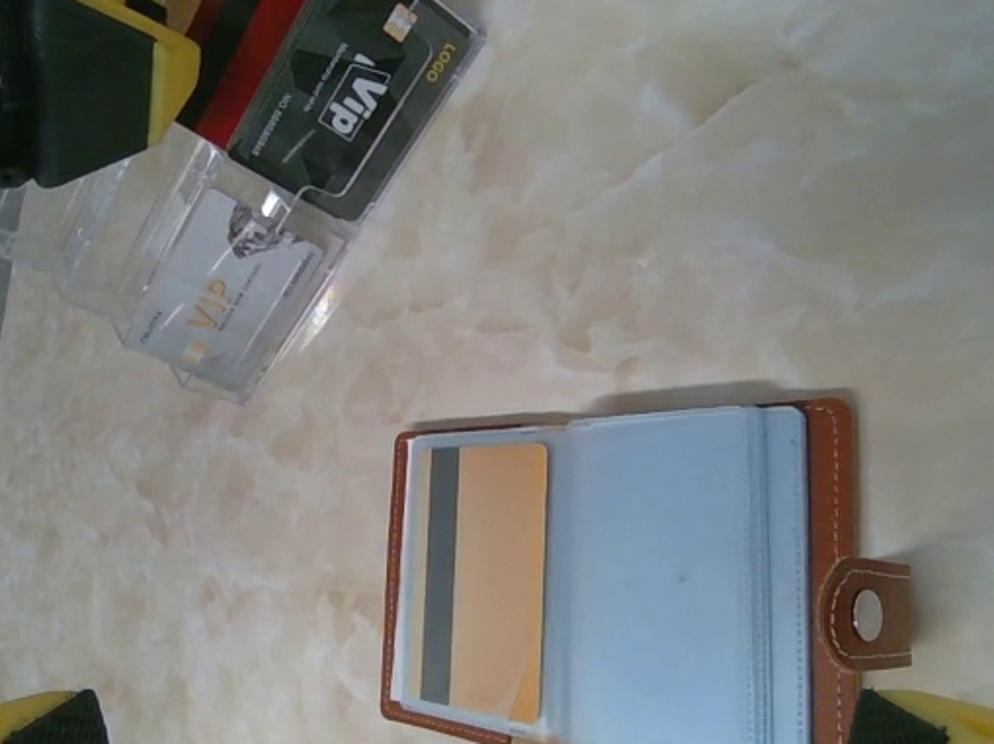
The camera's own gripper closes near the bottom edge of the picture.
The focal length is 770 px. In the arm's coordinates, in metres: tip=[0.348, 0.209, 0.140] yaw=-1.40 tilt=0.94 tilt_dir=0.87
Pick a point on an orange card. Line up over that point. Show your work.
Orange card: at (504, 569)
Spot straight below the gripper: (815, 667)
Offset right in the image ≈ -0.091 m
Offset up in the image ≈ 0.026 m
Image right, in the arm's axes = (cos(yaw), sin(yaw)) = (cos(-1.40), sin(-1.40)) = (0.170, -0.985)
Image up, in the arm's axes = (-sin(yaw), cos(yaw)) = (0.985, 0.170)
Move = offset right × image right + offset up × image up = -0.091 × (0.170, -0.985) + 0.026 × (0.985, 0.170) = (0.010, 0.094) m
Target = tip + move = (0.348, 0.209) + (0.010, 0.094) = (0.358, 0.303) m
Length of the move = √(0.010² + 0.094²) = 0.095 m
Lined up before moving (within 0.02 m)? 0.095 ≥ 0.02, so no
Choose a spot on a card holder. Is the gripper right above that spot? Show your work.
Card holder: at (631, 608)
Spot straight below the gripper: (815, 667)
Offset right in the image ≈ -0.047 m
Offset up in the image ≈ 0.014 m
Image right, in the arm's axes = (cos(yaw), sin(yaw)) = (cos(-1.40), sin(-1.40)) = (0.170, -0.985)
Image up, in the arm's axes = (-sin(yaw), cos(yaw)) = (0.985, 0.170)
Move = offset right × image right + offset up × image up = -0.047 × (0.170, -0.985) + 0.014 × (0.985, 0.170) = (0.006, 0.049) m
Target = tip + move = (0.348, 0.209) + (0.006, 0.049) = (0.354, 0.258) m
Length of the move = √(0.006² + 0.049²) = 0.049 m
Lined up (within 0.02 m)? 0.049 ≥ 0.02, so no
